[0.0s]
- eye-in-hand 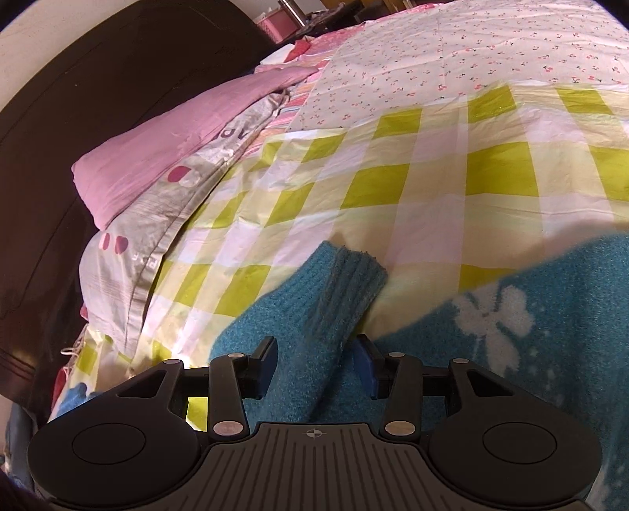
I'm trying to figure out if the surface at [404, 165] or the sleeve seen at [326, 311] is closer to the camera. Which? the sleeve seen at [326, 311]
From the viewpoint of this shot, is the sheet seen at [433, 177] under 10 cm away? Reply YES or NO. NO
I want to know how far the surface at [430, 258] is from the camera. approximately 17.5 cm
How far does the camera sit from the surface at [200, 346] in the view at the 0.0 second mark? approximately 26.3 cm
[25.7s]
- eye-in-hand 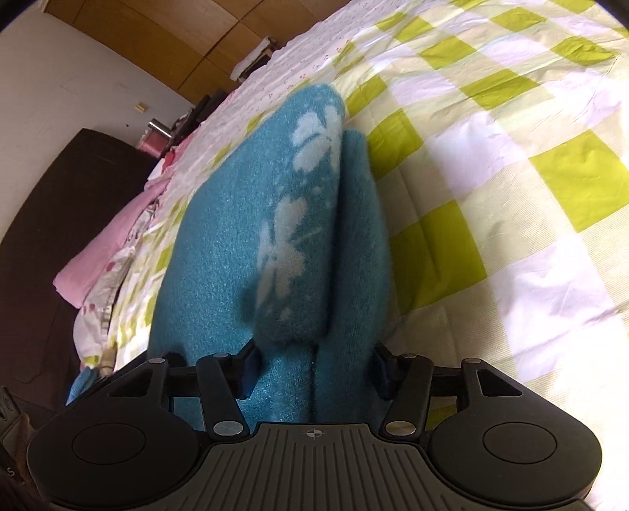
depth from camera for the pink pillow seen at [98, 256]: approximately 90.5 cm
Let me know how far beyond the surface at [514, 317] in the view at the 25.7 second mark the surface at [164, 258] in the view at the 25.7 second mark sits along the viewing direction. approximately 40.4 cm
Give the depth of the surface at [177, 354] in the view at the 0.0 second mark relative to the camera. approximately 28.3 cm
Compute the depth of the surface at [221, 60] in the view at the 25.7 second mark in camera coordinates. approximately 175.7 cm
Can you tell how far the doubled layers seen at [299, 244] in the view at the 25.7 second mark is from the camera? approximately 13.4 cm
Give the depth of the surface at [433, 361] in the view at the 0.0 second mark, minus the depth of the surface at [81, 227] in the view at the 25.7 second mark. -89.6 cm
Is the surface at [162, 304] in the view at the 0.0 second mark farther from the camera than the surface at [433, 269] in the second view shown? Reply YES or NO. YES
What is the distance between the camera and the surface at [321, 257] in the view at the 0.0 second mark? approximately 21.1 cm
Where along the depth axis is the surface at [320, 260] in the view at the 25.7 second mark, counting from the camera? approximately 13.1 cm
